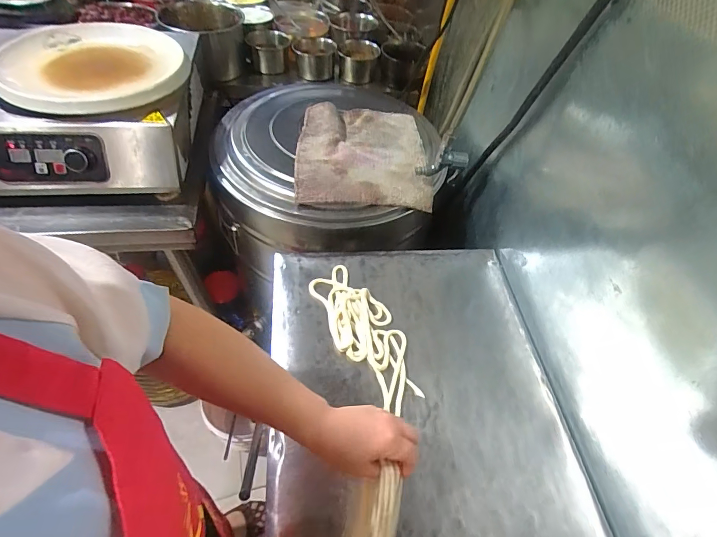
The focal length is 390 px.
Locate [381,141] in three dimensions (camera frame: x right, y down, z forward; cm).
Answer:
(4.8, -25.8, 77.8)

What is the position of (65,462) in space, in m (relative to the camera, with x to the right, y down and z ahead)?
(-0.141, 0.093, 0.194)

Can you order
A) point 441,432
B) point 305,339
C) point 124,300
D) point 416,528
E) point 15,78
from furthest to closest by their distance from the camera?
point 15,78 → point 305,339 → point 441,432 → point 416,528 → point 124,300

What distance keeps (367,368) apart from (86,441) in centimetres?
36.9

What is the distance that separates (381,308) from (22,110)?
0.66 meters

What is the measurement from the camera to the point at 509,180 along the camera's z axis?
693 millimetres

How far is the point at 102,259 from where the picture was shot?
30.0cm

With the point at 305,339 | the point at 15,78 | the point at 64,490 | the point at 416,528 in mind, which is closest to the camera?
the point at 64,490

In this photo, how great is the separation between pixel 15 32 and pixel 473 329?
1051mm

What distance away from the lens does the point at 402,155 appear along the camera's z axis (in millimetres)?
760

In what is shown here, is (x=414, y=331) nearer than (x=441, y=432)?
No

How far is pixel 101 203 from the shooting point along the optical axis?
0.69 metres

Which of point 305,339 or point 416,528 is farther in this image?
point 305,339

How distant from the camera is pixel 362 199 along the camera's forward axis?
0.69 metres

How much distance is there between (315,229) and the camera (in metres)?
0.68

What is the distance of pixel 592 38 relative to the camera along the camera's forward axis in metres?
0.46

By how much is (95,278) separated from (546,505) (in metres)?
0.53

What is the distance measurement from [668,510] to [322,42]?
1199 mm

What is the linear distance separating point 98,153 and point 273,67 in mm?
566

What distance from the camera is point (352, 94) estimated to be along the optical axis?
0.93 m

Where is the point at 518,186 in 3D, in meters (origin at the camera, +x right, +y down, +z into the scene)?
(0.289, -0.148, 0.689)

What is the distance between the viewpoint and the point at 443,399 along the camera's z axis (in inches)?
21.07

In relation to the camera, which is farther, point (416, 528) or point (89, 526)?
point (416, 528)
